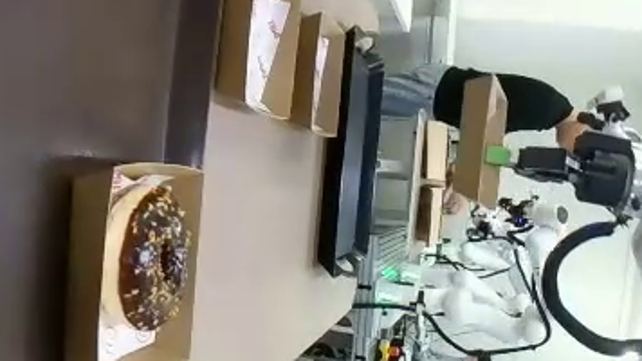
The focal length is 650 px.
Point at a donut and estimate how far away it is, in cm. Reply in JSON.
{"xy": [148, 239], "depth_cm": 39.3}
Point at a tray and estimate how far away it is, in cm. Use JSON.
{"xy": [56, 56], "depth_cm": 33.2}
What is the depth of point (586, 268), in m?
4.643
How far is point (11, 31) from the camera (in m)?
0.292
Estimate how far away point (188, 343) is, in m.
0.466
